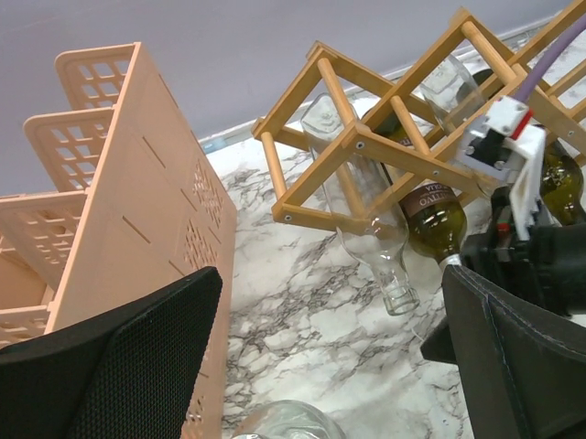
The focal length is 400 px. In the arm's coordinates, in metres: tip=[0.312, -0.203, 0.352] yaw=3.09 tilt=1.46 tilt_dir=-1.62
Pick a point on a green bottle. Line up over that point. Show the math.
Green bottle: pixel (434, 224)
Going straight down, the gripper lands at: (359, 412)
Gap right in the picture ≈ 0.088 m
Gap up in the picture ≈ 0.171 m
Picture right, in the arm's axes = (cos(yaw), sin(yaw)) = (cos(3.09), sin(3.09)) = (-0.999, 0.052)
Picture up, in the arm's axes = (-sin(yaw), cos(yaw)) = (-0.052, -0.999)
Move = gap right * picture right + gap up * picture up = 0.088 * (-0.999, 0.052) + 0.171 * (-0.052, -0.999) = (-0.097, -0.166) m
New position = tip + move = (0.312, -0.203) + (-0.097, -0.166) = (0.215, -0.369) m
Length of the move = sqrt((-0.097)^2 + (-0.166)^2) = 0.192 m
Lined up before moving (within 0.02 m)? 0.192 >= 0.02, so no
